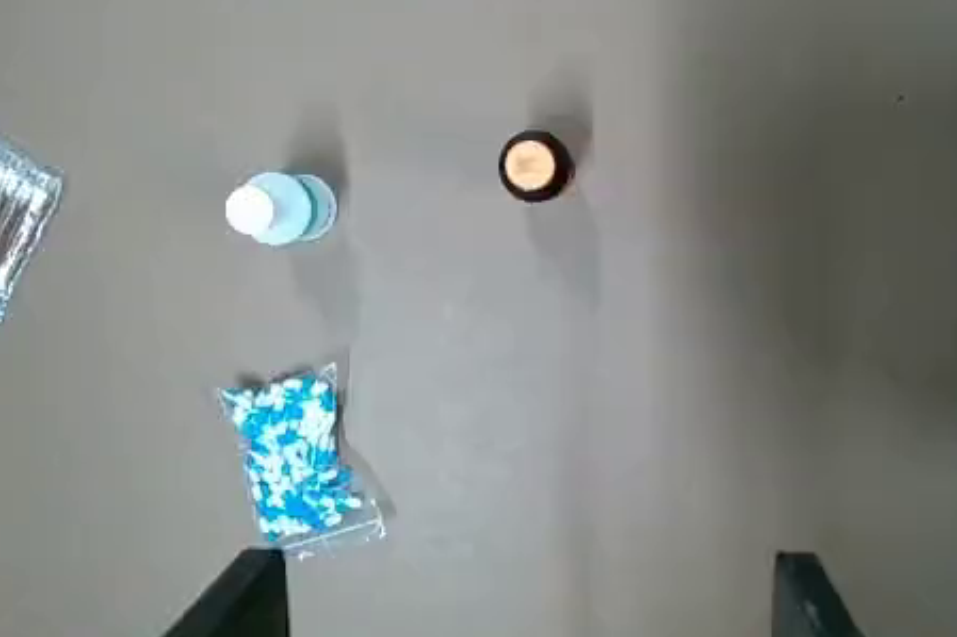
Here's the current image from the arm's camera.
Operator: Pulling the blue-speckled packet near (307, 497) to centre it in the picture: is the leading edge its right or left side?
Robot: right
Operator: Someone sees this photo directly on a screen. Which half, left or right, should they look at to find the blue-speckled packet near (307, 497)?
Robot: left
